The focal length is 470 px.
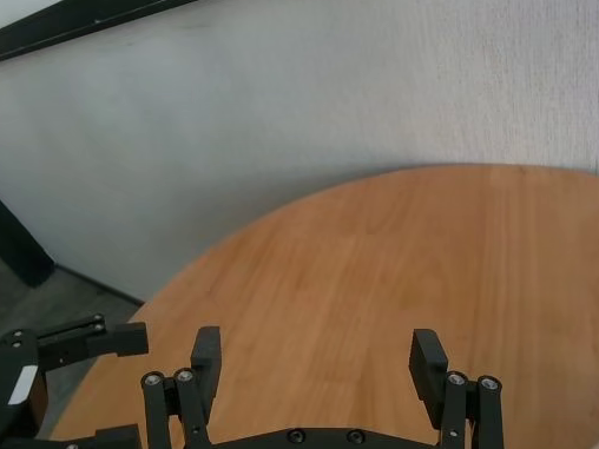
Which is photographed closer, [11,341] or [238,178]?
[11,341]

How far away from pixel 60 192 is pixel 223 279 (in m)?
1.17

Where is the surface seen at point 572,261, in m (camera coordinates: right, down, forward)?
(0.214, 0.029, 0.368)

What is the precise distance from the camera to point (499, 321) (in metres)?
0.35

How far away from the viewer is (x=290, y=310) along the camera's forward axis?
0.44m

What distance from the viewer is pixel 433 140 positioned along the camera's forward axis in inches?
20.44

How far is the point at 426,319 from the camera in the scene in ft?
1.23

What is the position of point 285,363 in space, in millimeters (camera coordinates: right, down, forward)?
(-11, 116, 391)

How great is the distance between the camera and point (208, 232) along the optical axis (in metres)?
1.01

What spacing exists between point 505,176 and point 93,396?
460 mm

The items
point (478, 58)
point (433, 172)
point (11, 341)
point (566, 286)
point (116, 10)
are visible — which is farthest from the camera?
point (116, 10)

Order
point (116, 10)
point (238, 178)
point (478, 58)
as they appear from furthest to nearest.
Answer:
point (238, 178)
point (116, 10)
point (478, 58)

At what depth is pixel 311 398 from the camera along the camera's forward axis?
13.99 inches

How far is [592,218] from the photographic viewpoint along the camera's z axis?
392 mm

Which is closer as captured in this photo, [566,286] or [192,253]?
[566,286]

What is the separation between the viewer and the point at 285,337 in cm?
41.3

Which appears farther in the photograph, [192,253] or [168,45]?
[192,253]

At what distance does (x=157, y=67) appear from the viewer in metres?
0.71

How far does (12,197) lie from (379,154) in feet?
6.05

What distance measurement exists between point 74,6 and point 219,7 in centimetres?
31.5

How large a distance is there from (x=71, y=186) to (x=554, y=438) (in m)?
1.36

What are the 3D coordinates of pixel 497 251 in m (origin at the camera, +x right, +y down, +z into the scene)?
(0.169, 0.023, 0.403)

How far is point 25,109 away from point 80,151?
195 mm
